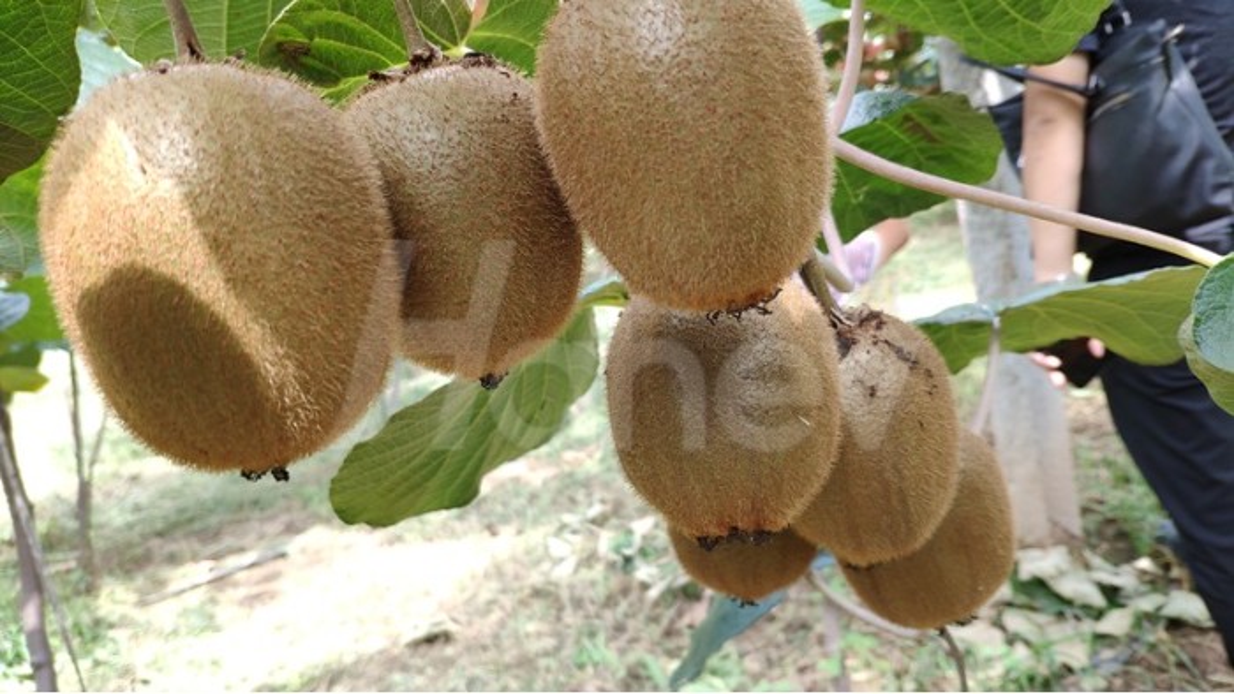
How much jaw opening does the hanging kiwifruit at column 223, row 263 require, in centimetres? Looks like 5.7 cm.
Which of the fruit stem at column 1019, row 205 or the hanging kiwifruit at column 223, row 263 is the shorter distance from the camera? It's the hanging kiwifruit.
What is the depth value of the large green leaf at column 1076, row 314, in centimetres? I'd estimate 45.9 cm.
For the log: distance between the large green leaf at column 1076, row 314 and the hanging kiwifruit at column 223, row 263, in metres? It's about 0.282 m.
